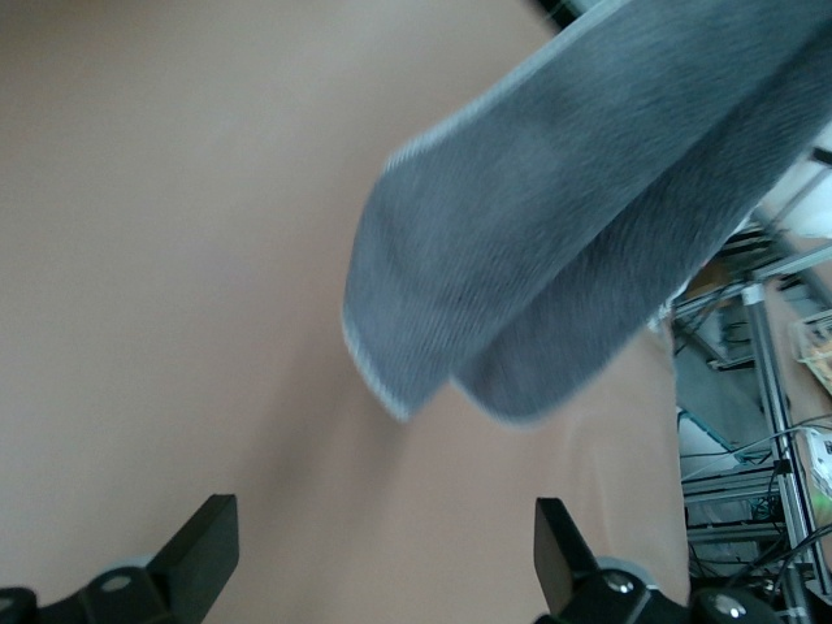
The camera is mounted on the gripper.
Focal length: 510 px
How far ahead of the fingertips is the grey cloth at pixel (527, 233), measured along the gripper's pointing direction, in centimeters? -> 7.8 cm
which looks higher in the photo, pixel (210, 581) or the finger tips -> the finger tips
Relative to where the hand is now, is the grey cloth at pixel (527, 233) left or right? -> right
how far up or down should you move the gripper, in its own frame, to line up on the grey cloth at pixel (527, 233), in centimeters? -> up: 9.5 cm
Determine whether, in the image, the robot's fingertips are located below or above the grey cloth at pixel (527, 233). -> below
